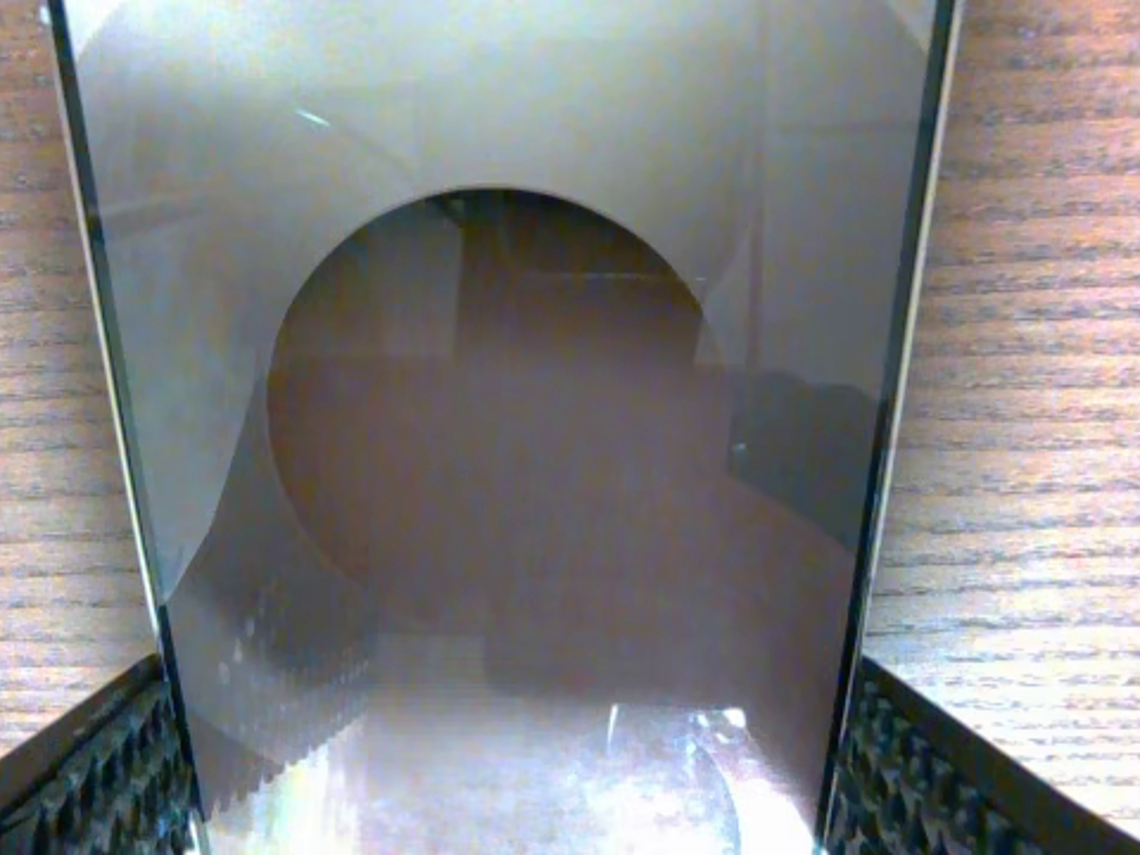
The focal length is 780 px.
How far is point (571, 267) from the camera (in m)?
0.073
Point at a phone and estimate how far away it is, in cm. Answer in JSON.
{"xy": [507, 238], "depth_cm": 7.2}
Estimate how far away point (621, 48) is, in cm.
6.6
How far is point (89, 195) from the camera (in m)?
0.076
